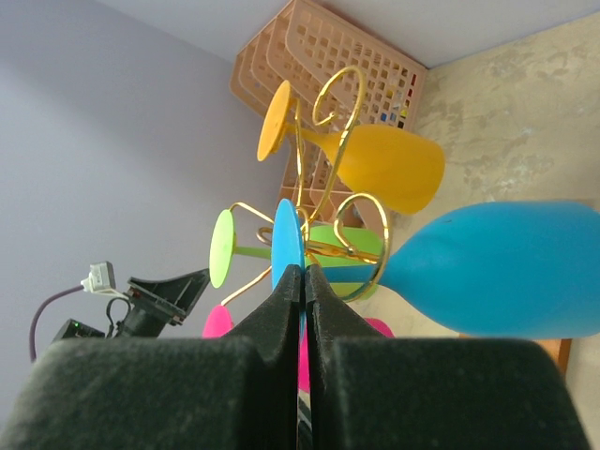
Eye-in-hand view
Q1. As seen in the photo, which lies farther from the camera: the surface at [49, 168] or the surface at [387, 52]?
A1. The surface at [49, 168].

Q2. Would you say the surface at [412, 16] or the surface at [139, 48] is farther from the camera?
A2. The surface at [139, 48].

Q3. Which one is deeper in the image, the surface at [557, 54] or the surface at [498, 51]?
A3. The surface at [498, 51].

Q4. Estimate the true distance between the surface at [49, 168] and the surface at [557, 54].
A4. Around 35.1 inches.

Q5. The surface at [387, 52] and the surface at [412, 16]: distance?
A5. Around 3.5 inches.

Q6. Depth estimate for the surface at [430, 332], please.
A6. Around 21.4 inches.

